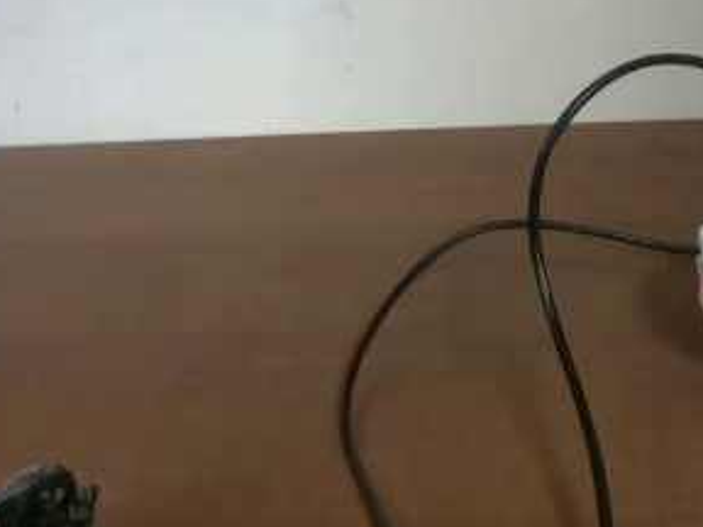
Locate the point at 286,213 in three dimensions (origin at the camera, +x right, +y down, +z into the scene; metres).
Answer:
(-0.040, -0.033, 0.532)

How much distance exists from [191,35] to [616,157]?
327 millimetres

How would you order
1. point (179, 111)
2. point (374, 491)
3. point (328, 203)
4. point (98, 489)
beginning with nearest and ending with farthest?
point (374, 491)
point (98, 489)
point (328, 203)
point (179, 111)

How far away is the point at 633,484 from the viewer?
304 mm

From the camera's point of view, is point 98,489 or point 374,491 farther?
point 98,489

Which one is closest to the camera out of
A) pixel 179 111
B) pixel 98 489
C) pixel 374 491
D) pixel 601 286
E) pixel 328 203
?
pixel 374 491

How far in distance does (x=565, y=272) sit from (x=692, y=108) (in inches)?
9.65

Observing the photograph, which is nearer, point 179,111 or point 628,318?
point 628,318

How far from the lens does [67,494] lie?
99mm

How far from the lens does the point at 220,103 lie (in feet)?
2.08

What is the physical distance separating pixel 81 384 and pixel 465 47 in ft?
1.16

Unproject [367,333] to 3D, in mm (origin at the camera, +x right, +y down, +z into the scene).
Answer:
(10, 35, 411)

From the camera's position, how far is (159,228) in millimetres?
535

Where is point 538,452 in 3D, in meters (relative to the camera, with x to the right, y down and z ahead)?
(0.078, 0.078, 0.325)

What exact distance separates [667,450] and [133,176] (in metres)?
0.43

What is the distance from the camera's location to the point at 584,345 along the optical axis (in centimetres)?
37.8

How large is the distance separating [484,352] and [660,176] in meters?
0.22

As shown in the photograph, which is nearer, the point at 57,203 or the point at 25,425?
the point at 25,425

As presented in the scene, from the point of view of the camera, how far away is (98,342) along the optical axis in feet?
1.43

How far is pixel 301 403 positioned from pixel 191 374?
0.06 metres

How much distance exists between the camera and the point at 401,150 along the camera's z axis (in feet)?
1.95

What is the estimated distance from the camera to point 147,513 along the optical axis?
1.082ft

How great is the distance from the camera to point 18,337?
1.470 ft
